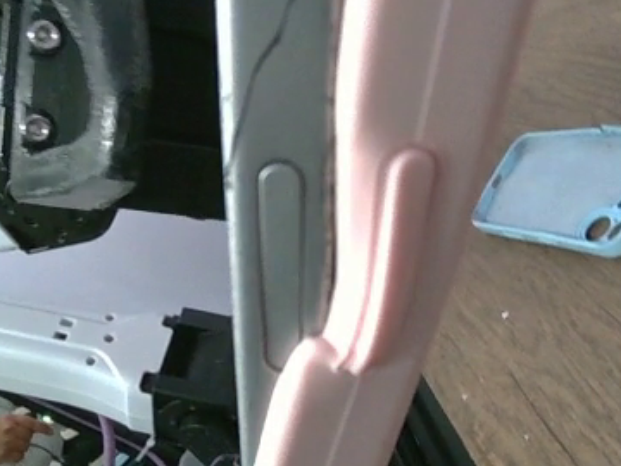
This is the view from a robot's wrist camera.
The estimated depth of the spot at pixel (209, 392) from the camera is 39.6 centimetres.
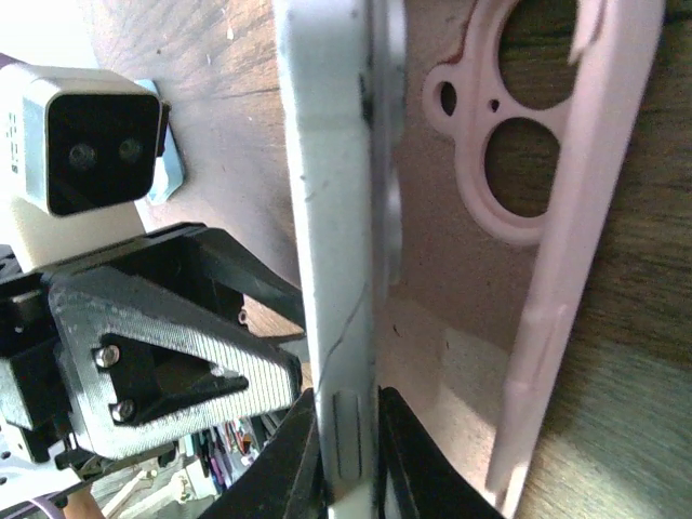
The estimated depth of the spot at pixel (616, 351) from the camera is 6.8 centimetres.
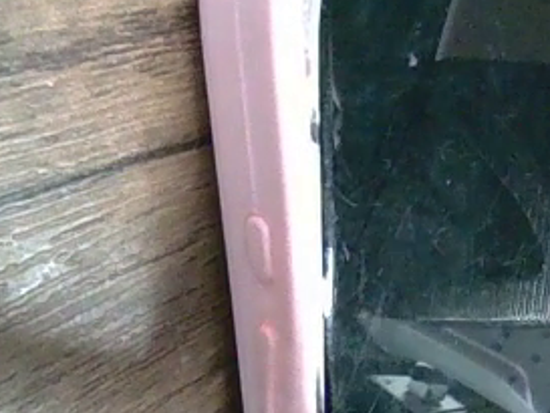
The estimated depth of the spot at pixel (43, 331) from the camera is 7.0 centimetres.
